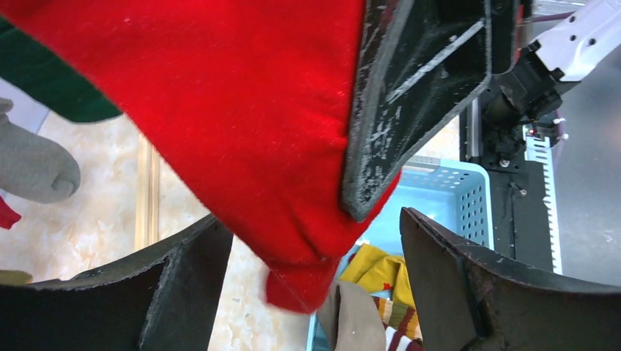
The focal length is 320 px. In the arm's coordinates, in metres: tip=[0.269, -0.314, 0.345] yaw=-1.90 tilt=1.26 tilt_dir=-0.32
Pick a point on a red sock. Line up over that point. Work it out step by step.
Red sock: at (225, 73)
Where the gripper would land: (315, 216)
Gap right in the picture ≈ -0.019 m
Gap up in the picture ≈ 0.013 m
Picture right, in the arm's axes = (cos(yaw), sin(yaw)) = (cos(-1.90), sin(-1.90)) = (-0.323, -0.946)
Picture up, in the arm's axes = (-sin(yaw), cos(yaw)) = (0.946, -0.323)
Move = gap right · picture right + gap up · picture up = -0.019 · (-0.323, -0.946) + 0.013 · (0.946, -0.323) = (0.018, 0.014) m
New position = tip + move = (0.269, -0.314) + (0.018, 0.014) = (0.287, -0.300) m
Distance to move = √(0.018² + 0.014²) = 0.023 m
Already lined up (within 0.02 m)? 0.023 ≥ 0.02, so no
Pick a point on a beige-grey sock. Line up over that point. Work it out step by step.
Beige-grey sock: at (348, 316)
Where the gripper would land: (315, 216)
Gap right in the picture ≈ 0.027 m
Gap up in the picture ≈ -0.049 m
Picture right, in the arm's axes = (cos(yaw), sin(yaw)) = (cos(-1.90), sin(-1.90)) = (-0.323, -0.946)
Picture up, in the arm's axes = (-sin(yaw), cos(yaw)) = (0.946, -0.323)
Move = gap right · picture right + gap up · picture up = 0.027 · (-0.323, -0.946) + (-0.049) · (0.946, -0.323) = (-0.055, -0.010) m
New position = tip + move = (0.269, -0.314) + (-0.055, -0.010) = (0.214, -0.324) m
Distance to move = √((-0.055)² + (-0.010)²) = 0.056 m
Already lined up (within 0.02 m)? 0.056 ≥ 0.02, so no
